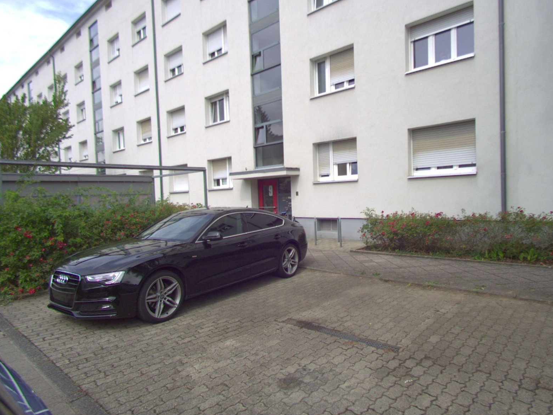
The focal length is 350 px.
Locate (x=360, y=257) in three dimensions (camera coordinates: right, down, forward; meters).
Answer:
(2.10, 1.20, 8.71)

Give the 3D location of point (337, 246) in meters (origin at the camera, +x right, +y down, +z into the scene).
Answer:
(1.86, 1.15, 10.63)

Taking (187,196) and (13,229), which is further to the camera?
(187,196)

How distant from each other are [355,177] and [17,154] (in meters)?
18.0

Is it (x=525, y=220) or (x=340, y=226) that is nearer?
(x=525, y=220)

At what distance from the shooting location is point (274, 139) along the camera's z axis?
15411 mm

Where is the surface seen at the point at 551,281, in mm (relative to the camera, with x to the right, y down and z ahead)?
(4472, 1162, 5537)

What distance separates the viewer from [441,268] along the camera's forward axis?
6.96m

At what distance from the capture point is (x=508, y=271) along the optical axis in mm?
6341

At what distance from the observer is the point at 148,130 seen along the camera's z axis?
2054 centimetres

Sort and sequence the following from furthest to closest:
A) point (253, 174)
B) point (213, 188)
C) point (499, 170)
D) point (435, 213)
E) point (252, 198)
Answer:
point (213, 188)
point (252, 198)
point (253, 174)
point (435, 213)
point (499, 170)

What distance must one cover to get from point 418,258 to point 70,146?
1141 inches

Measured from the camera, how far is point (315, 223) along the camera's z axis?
34.7 ft

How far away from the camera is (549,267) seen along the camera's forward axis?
6.39m

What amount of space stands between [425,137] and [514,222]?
129 inches

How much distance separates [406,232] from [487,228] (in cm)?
167

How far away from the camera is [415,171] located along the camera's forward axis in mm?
9850

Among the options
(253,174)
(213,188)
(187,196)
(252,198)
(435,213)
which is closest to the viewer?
(435,213)

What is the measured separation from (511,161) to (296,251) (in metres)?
5.52

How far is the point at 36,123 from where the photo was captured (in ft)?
60.5

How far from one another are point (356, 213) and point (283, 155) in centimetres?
355

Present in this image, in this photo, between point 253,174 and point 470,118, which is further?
point 253,174

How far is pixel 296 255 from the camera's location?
6.97 m
